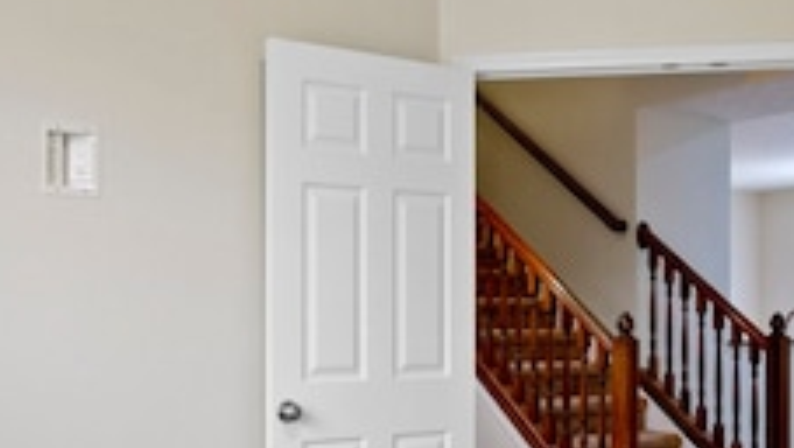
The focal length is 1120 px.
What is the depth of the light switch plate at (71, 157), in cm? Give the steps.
Opposite edges: (71, 128), (71, 193)
Physical size ≈ 17.7 cm
Apparent size = 193 - 128 = 65 px
Depth = focal length · physical size / apparent size = 1120 · 17.7 / 65 = 305.0 cm
